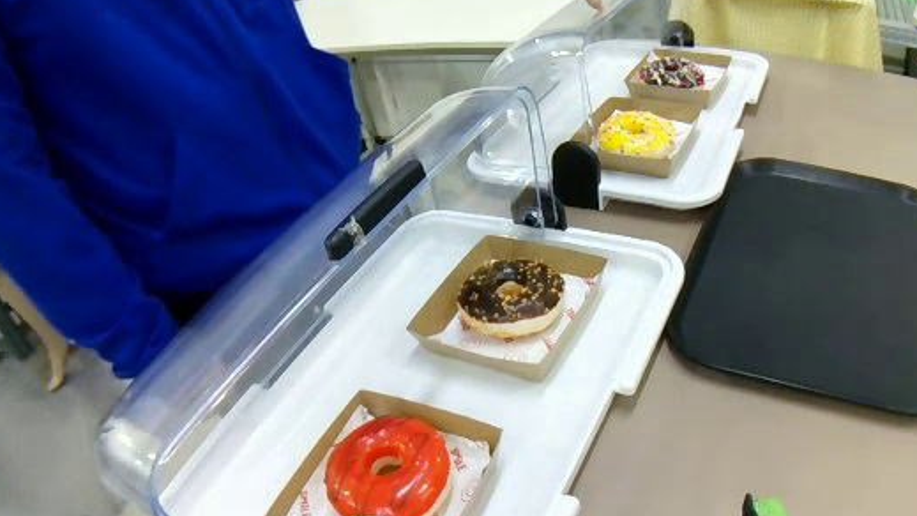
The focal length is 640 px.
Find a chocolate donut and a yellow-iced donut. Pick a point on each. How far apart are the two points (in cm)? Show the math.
Chocolate donut: at (511, 297), depth ~ 55.9 cm
Yellow-iced donut: at (629, 133), depth ~ 74.0 cm
Offset across the image ~ 25.1 cm
Depth offset = 74.0 - 55.9 = 18.1 cm
Straight-line distance = sqrt(offset across the image**2 + depth offset**2) = sqrt(25.1**2 + 18.1**2) = 30.9 cm
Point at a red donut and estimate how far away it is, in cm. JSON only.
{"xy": [389, 470], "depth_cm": 44.3}
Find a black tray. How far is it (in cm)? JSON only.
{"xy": [822, 288], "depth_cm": 55.5}
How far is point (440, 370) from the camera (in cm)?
54.2
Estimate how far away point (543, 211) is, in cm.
60.9
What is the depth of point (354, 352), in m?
0.573
